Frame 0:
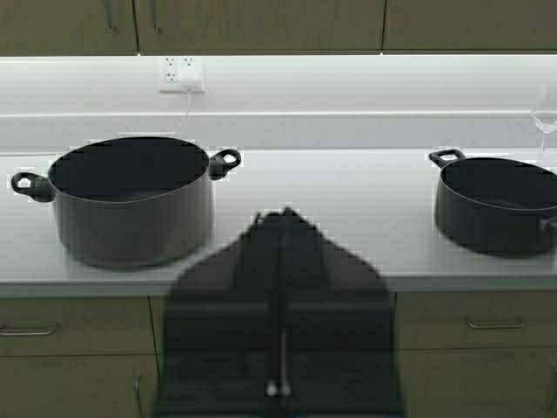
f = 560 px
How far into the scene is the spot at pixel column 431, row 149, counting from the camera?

50.4 inches

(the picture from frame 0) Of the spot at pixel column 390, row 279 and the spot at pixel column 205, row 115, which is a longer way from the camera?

The spot at pixel column 205, row 115

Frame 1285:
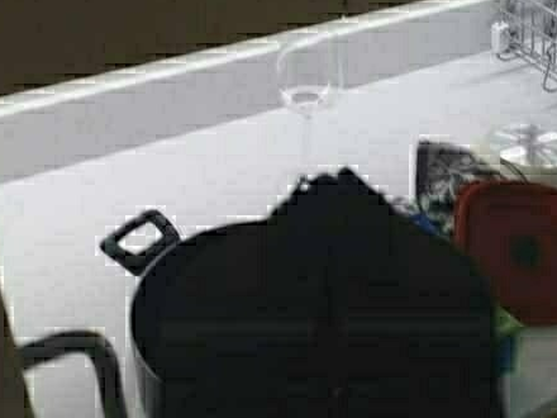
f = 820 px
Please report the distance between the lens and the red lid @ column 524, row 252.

33.6 inches

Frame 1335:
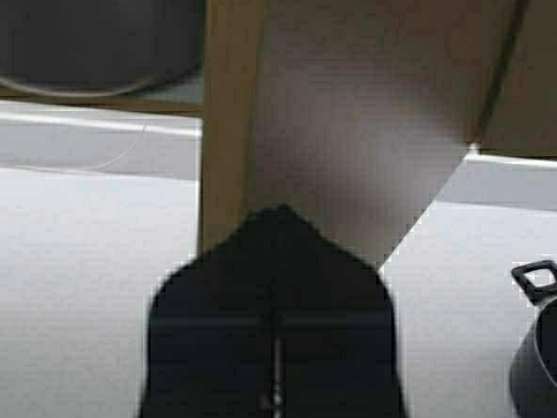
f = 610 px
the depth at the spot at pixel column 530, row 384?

26.3 inches

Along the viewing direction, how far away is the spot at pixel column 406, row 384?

28.2 inches

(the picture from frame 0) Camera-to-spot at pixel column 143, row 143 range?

38.4 inches

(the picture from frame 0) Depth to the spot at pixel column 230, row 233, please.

37.6 inches

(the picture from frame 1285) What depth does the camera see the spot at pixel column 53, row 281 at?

33.2 inches

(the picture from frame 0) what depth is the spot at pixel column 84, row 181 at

36.5 inches

